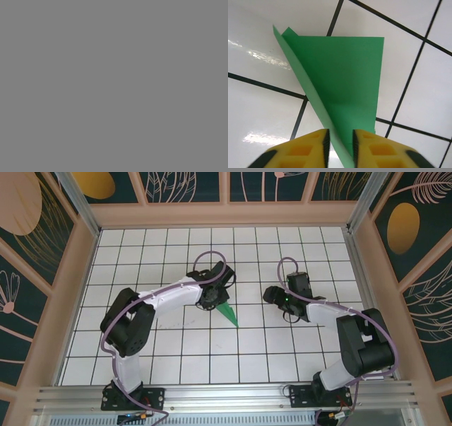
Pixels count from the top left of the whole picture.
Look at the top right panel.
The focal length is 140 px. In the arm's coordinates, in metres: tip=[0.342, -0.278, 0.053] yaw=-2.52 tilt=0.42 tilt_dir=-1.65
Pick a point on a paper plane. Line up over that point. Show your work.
Paper plane: at (347, 80)
Spot straight below the gripper: (329, 114)
Offset right in the image ~ 0.017 m
Offset up in the image ~ 0.032 m
Image right, in the arm's axes = (cos(yaw), sin(yaw)) = (cos(-2.52), sin(-2.52)) = (-0.813, -0.582)
Image up, in the arm's axes = (-sin(yaw), cos(yaw)) = (0.582, -0.813)
Move = offset right * image right + offset up * image up = 0.017 * (-0.813, -0.582) + 0.032 * (0.582, -0.813) = (0.005, -0.036) m
Goal = tip + move = (0.342, -0.278) + (0.005, -0.036) = (0.347, -0.314) m
Length of the move = sqrt(0.005**2 + (-0.036)**2) = 0.036 m
Already lined up (within 0.02 m)? 0.036 >= 0.02, so no
